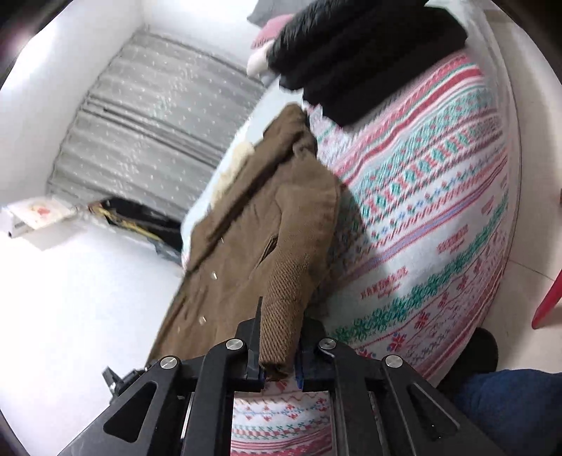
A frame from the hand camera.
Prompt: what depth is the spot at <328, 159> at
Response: 290 millimetres

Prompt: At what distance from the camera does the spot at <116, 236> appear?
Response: 2065 millimetres

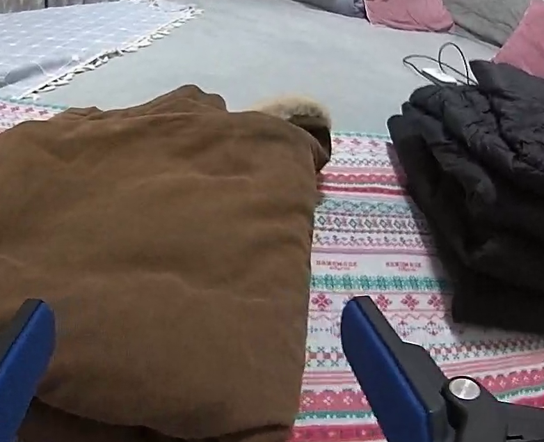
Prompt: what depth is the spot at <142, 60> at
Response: 848 millimetres

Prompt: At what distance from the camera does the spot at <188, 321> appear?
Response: 218 millimetres

